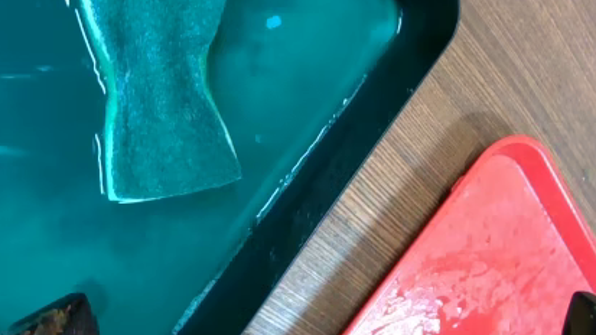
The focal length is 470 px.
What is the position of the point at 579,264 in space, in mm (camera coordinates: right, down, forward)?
(229, 79, 365)

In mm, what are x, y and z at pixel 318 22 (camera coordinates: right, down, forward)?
(11, -73, 234)

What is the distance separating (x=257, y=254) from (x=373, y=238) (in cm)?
8.0

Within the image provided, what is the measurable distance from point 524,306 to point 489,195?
101mm

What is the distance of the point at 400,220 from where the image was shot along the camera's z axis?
281mm

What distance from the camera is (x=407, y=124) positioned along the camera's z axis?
0.273m

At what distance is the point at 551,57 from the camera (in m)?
0.324

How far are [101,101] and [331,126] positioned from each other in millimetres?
109

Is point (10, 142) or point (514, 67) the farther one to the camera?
point (514, 67)

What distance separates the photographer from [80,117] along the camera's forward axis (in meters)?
0.195

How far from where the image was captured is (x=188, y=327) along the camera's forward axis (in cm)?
22.4

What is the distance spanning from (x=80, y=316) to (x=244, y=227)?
139mm

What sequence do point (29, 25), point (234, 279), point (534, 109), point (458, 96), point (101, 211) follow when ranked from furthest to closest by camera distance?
1. point (534, 109)
2. point (458, 96)
3. point (234, 279)
4. point (101, 211)
5. point (29, 25)

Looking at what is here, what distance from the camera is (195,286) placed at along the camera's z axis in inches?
8.91

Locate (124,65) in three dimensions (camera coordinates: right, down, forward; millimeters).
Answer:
(-64, -38, 179)

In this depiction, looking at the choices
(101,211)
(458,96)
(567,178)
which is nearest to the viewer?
(101,211)

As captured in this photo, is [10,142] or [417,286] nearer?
[10,142]

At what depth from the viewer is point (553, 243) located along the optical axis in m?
0.348

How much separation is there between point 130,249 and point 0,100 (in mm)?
78

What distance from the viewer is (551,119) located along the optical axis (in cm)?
33.3

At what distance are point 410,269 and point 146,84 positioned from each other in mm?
189

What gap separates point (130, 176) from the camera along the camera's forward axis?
0.184 metres

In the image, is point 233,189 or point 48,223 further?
point 233,189
